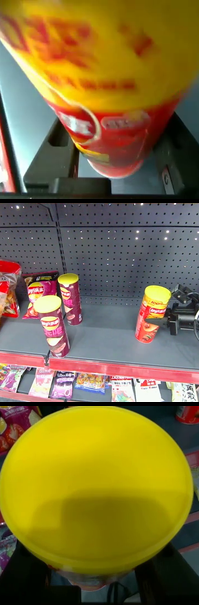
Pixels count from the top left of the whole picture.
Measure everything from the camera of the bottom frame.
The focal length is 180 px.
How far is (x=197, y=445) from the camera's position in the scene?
43.7 cm

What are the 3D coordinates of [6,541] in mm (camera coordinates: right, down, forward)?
(-384, 148, 694)

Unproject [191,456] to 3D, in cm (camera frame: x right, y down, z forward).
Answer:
(19.7, -10.8, 42.0)

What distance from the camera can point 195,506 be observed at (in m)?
0.854

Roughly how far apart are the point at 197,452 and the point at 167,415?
162 millimetres

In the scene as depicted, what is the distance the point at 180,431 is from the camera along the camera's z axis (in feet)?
1.539

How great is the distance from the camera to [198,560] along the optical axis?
1255 millimetres

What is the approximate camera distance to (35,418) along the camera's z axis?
433 millimetres

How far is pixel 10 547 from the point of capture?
68.2 centimetres

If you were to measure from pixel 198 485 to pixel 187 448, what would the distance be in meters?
0.532

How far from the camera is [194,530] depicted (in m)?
1.240

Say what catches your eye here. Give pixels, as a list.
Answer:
- low can (96, 489)

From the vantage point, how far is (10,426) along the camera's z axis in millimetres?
411
